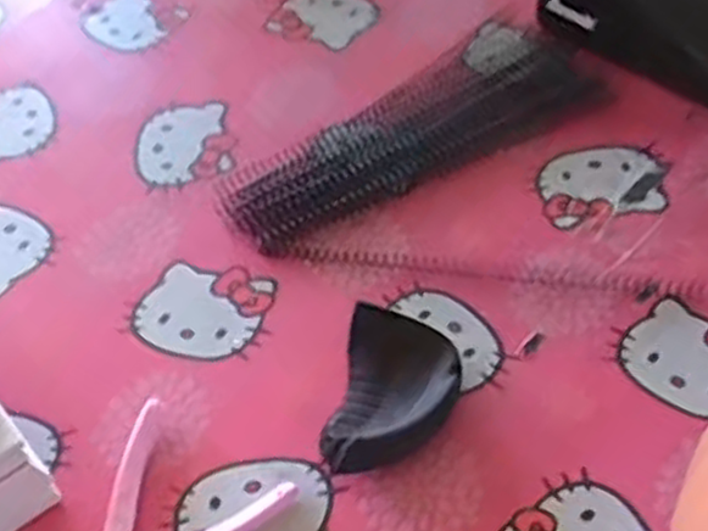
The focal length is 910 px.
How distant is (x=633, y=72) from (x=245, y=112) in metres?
0.28

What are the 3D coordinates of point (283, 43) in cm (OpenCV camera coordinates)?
(-5.5, -17.1, 73.1)

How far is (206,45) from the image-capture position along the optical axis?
733 mm

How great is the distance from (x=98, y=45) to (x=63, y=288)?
25.4 centimetres

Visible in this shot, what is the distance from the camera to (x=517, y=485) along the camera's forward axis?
18.53 inches

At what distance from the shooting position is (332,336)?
21.50 inches

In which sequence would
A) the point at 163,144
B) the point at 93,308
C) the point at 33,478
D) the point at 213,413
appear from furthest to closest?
1. the point at 163,144
2. the point at 93,308
3. the point at 213,413
4. the point at 33,478

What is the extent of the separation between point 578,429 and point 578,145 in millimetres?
223

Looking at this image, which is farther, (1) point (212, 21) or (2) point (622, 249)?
(1) point (212, 21)

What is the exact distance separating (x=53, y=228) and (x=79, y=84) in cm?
15.3

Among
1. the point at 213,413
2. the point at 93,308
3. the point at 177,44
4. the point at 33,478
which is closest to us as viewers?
the point at 33,478

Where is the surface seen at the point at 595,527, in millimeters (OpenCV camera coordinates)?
(125, 135, 454)

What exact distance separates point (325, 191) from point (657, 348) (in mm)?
235

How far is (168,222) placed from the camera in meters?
0.61

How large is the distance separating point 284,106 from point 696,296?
317 millimetres

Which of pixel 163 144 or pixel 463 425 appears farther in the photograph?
pixel 163 144

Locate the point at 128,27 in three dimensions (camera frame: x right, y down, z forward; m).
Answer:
(-0.181, -0.189, 0.756)

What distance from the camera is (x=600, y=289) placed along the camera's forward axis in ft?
1.81

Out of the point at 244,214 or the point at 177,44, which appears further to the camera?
the point at 177,44

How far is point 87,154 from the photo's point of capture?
66.2 centimetres

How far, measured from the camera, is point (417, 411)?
0.48 m

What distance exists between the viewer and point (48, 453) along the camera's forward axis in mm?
500

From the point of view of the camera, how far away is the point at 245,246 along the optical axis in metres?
0.59
